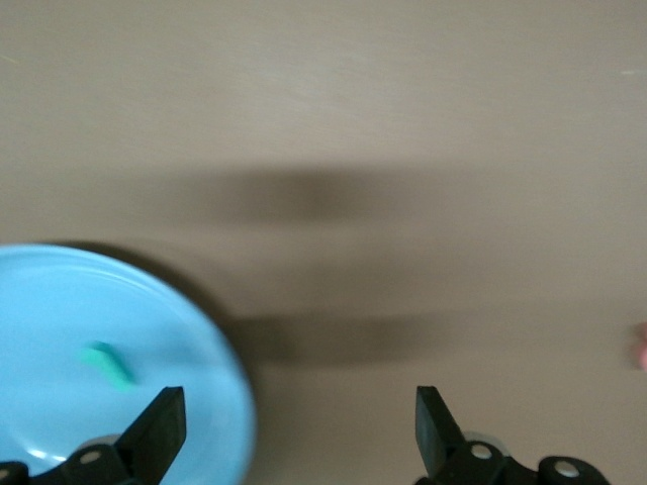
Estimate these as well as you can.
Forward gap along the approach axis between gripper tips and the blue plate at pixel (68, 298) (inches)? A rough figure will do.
2 inches
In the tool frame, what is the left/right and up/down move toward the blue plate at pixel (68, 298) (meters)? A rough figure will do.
0.13 meters to the left; 0.03 meters up
